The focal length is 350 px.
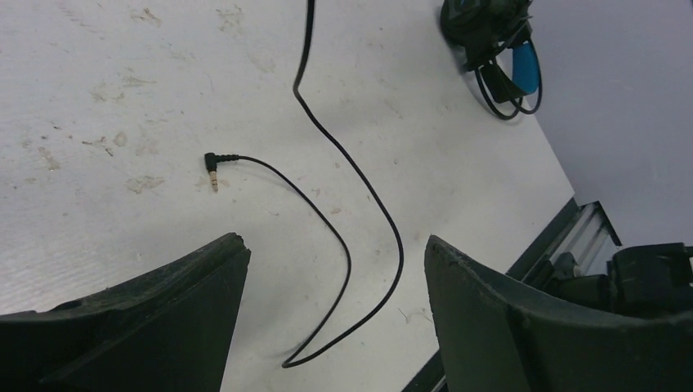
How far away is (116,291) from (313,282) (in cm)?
19.5

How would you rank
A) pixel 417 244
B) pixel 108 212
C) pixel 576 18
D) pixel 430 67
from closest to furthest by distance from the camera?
pixel 108 212
pixel 417 244
pixel 430 67
pixel 576 18

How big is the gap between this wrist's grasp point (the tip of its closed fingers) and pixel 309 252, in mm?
135

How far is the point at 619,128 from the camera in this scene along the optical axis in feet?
1.985

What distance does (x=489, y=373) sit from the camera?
79mm

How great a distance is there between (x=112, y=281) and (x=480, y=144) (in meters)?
0.449

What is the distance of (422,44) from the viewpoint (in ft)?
1.593

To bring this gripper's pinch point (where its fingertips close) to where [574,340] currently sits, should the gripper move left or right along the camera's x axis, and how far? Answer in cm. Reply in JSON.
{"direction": "right", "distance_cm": 3.7}

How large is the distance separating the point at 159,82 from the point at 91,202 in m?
0.100

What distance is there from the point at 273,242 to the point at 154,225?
8.1cm

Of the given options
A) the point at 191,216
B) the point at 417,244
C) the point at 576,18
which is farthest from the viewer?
the point at 576,18

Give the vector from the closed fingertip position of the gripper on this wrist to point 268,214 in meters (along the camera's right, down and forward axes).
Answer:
(-0.053, -0.006, 0.120)

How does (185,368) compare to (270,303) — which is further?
(270,303)

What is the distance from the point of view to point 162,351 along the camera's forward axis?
0.271ft

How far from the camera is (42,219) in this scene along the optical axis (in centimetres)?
19.1

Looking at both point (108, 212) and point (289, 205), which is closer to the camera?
point (108, 212)

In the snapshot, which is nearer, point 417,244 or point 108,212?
point 108,212

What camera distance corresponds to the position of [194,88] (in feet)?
0.879

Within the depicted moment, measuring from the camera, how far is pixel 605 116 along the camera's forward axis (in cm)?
61.3

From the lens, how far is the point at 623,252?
1.291ft

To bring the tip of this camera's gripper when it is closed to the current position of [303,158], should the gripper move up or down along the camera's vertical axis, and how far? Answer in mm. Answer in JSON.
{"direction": "up", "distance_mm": 53}

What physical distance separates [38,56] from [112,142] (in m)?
0.066

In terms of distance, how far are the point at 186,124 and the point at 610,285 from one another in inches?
18.39

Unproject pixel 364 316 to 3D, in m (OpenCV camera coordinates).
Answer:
(0.016, 0.095, 0.290)

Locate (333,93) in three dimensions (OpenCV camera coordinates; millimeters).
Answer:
(-11, -107, 354)

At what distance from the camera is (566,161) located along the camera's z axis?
67.6cm

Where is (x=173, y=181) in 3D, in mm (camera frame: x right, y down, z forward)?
(-115, -13, 237)
